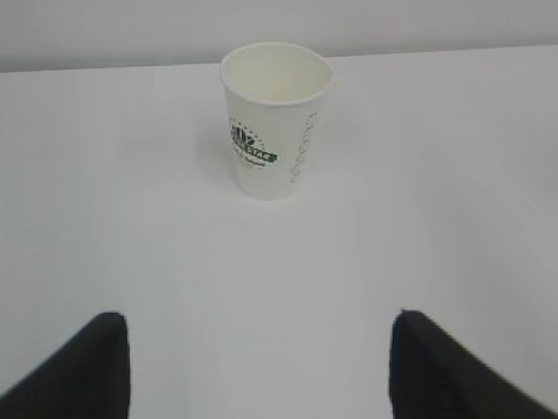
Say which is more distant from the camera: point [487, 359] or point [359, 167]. point [359, 167]
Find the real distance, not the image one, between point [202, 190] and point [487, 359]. approximately 27 centimetres
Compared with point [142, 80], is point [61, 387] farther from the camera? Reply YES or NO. NO
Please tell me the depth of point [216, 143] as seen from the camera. approximately 57 centimetres
